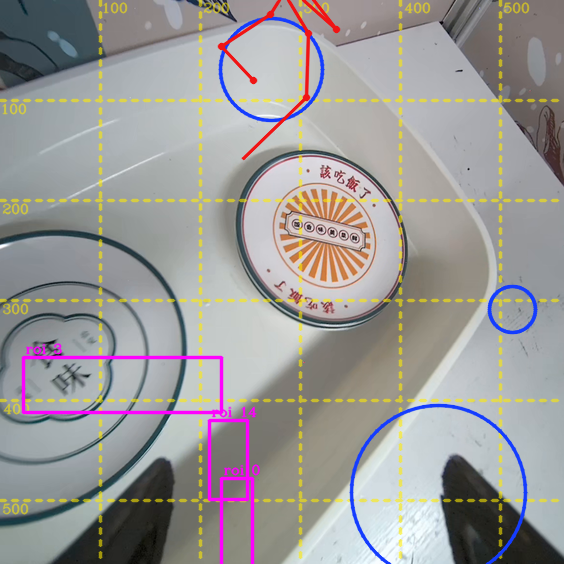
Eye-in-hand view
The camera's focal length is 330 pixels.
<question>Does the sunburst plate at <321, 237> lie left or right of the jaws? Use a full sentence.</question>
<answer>In the photo, the sunburst plate at <321, 237> is found to the right of the gripper.</answer>
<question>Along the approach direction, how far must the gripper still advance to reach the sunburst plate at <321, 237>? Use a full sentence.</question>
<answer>Moving straight along its axis, the tool tip reaches the level of the sunburst plate at <321, 237> after 26.6 centimetres.</answer>
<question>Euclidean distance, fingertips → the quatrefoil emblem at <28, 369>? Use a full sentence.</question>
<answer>Measured at the fingertips, my distance to the quatrefoil emblem at <28, 369> is 23.7 centimetres.</answer>
